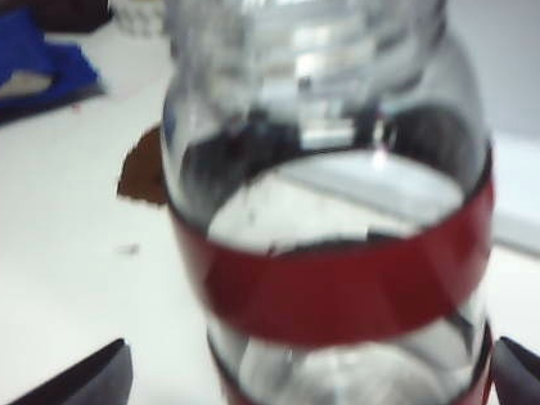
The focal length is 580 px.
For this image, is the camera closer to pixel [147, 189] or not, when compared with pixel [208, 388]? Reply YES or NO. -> NO
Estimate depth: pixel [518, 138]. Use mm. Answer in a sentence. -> The depth is 215 mm.
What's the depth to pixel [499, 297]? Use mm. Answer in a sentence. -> That's 188 mm.
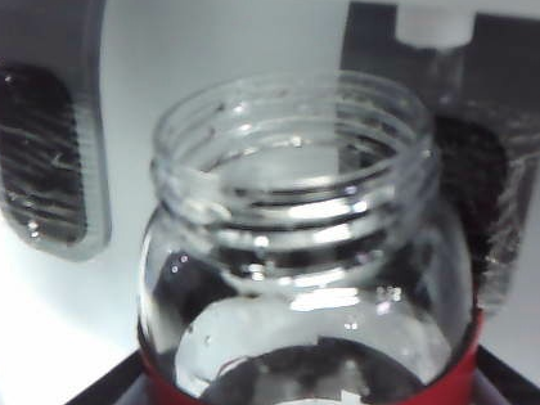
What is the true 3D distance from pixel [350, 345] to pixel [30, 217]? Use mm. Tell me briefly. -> Close to 135 mm.
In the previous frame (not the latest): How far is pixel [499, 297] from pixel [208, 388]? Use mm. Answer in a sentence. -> It's about 97 mm.
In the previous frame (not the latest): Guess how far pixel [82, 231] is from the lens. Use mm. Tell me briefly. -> Approximately 259 mm.
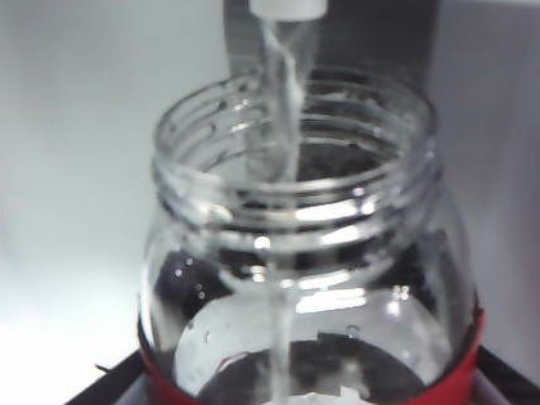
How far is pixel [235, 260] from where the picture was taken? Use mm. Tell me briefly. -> About 84 mm from the camera.
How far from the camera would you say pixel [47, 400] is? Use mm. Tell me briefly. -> Estimated at 247 mm.
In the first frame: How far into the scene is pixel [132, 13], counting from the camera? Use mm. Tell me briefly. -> Close to 455 mm.
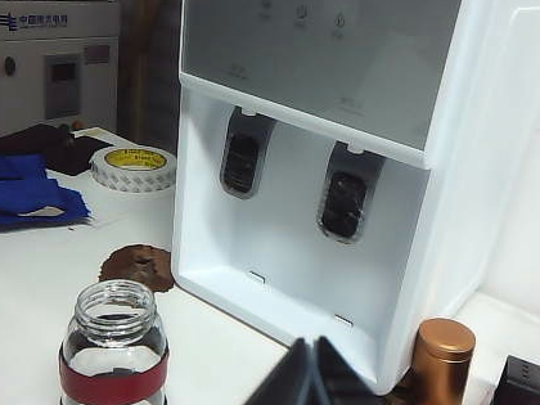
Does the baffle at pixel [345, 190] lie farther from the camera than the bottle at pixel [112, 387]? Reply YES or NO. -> YES
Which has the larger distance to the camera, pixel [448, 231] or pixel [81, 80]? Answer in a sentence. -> Pixel [81, 80] is more distant.
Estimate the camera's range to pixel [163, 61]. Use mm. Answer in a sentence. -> The camera is 2081 mm from pixel [163, 61].
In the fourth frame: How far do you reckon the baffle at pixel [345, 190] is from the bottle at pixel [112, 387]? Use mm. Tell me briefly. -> ~212 mm
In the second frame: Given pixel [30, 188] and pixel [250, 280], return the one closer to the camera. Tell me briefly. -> Pixel [250, 280], by the look of it.
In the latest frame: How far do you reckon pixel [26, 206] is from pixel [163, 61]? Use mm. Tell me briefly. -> About 1527 mm.
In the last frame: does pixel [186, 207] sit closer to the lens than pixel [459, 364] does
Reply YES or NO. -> NO
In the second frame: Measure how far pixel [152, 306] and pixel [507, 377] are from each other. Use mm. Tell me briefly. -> ~55 mm
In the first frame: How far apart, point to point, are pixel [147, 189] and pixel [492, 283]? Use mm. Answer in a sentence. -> The distance is about 161 mm.
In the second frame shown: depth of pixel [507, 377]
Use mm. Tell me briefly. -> Depth: 86 mm.
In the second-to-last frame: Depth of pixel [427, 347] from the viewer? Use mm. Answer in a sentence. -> I'd say 84 mm.
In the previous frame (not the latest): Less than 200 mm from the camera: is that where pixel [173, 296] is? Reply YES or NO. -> YES
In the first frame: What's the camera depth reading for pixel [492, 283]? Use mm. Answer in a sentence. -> The depth is 192 mm.
